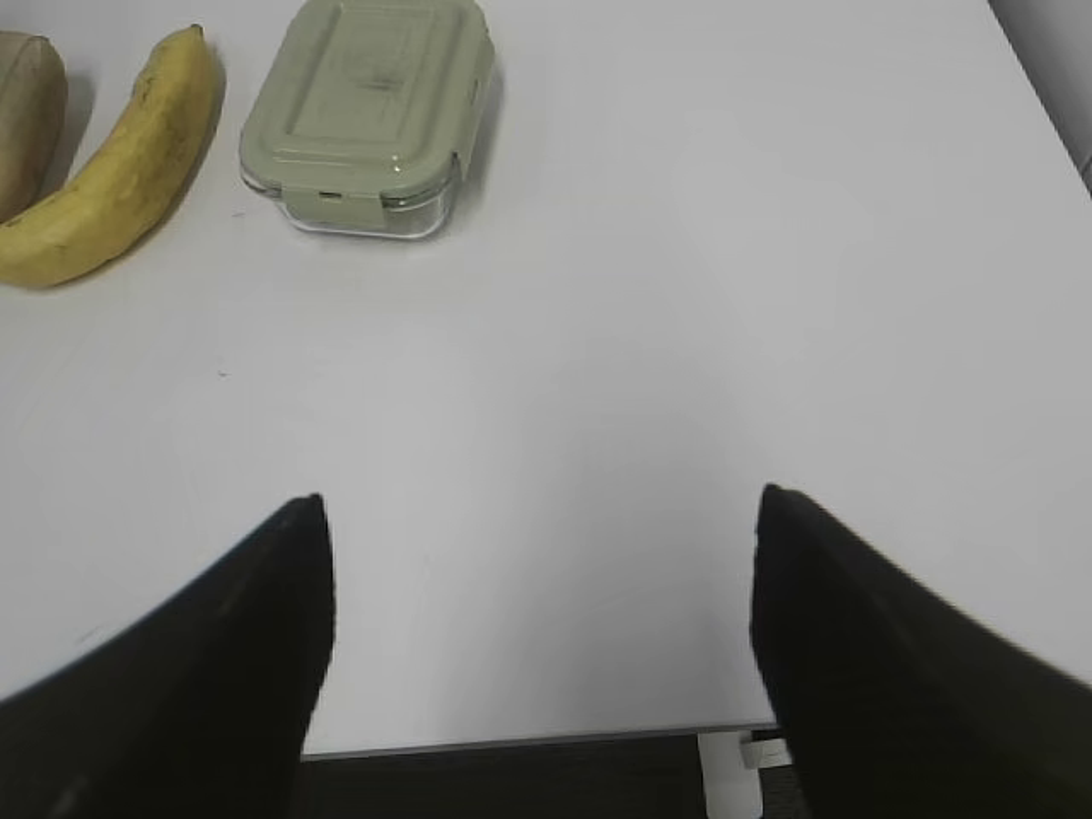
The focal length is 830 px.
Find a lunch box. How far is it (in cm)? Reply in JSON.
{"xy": [369, 111], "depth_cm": 39.1}
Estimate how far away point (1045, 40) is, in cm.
48.4
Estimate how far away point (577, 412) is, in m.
0.37
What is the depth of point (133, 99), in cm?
43.5
